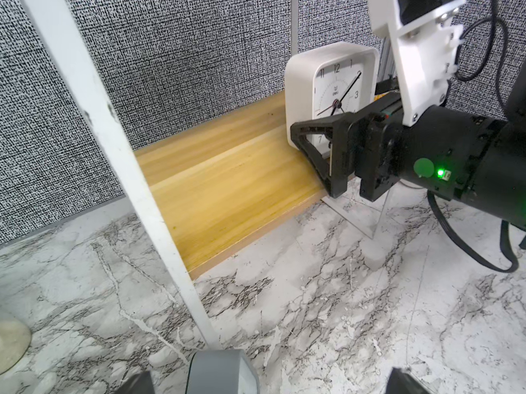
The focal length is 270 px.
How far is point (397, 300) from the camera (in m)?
0.353
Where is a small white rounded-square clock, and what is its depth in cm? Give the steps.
Pixel: (330, 79)
Opposite edges: (285, 107), (377, 52)
Size in pixels = √((377 − 285)² + (107 − 52)²) = 107 px
True size ≈ 9.6 cm
Depth = focal length × true size ÷ size in pixels = 270 × 9.6 ÷ 107 = 24.2 cm
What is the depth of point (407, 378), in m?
0.087
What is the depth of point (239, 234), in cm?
23.0
